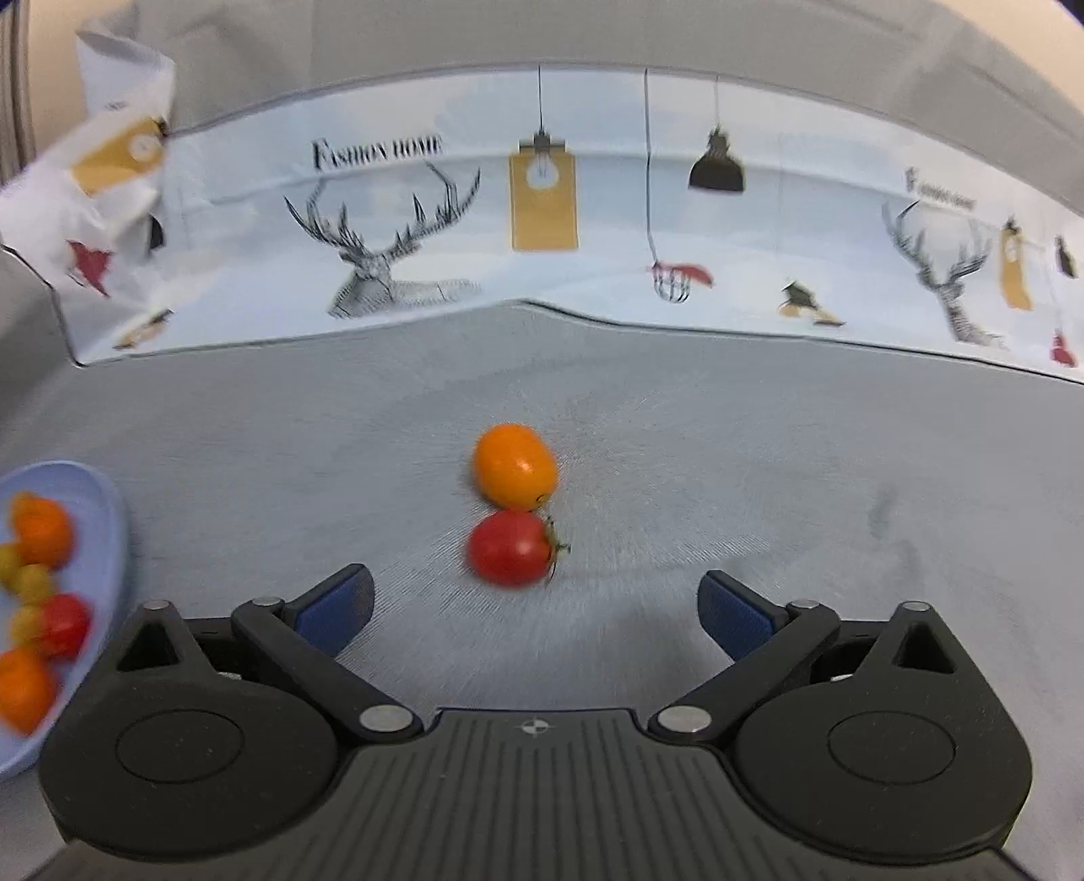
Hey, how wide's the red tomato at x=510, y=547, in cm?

3.6 centimetres

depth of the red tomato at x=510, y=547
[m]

0.190 metres

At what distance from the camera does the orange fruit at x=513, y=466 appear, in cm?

21.7 centimetres

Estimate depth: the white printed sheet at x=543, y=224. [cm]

43.6 centimetres

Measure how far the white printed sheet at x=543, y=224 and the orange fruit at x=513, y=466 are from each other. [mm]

308 millimetres

